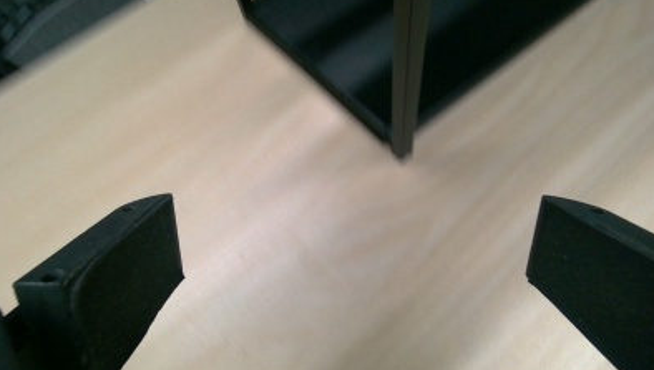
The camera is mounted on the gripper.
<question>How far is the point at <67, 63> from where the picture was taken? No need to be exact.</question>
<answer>40 centimetres</answer>
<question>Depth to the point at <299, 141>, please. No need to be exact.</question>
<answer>31 centimetres</answer>
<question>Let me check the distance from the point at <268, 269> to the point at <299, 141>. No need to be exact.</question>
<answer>11 centimetres</answer>
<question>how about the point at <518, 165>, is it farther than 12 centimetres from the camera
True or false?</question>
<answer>True</answer>
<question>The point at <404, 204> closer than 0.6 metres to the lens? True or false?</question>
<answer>True</answer>
